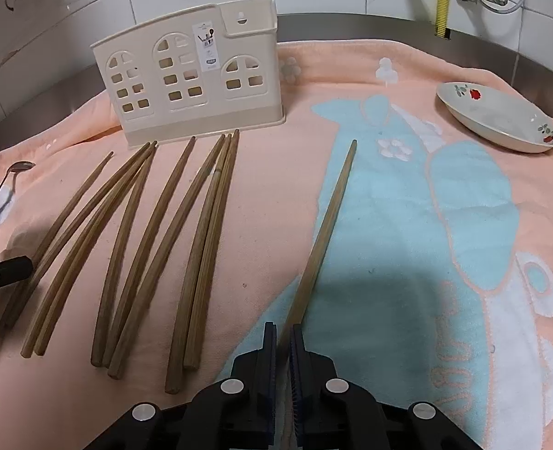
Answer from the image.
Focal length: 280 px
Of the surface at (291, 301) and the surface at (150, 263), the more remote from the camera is the surface at (150, 263).
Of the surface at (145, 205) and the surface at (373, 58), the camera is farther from the surface at (373, 58).
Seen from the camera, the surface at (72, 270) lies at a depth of 172mm.
